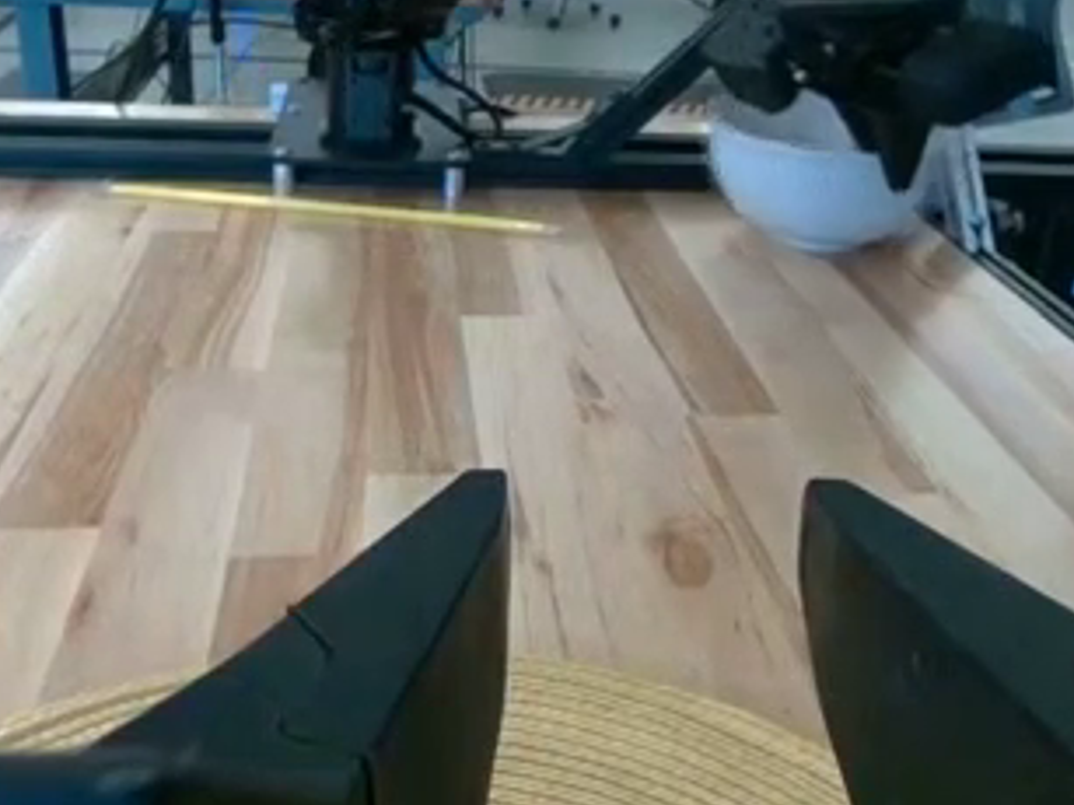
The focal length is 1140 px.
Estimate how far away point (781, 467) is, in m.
0.464
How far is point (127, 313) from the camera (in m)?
0.555
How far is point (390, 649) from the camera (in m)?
0.070
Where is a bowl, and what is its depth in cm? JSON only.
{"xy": [802, 187], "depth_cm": 66.9}
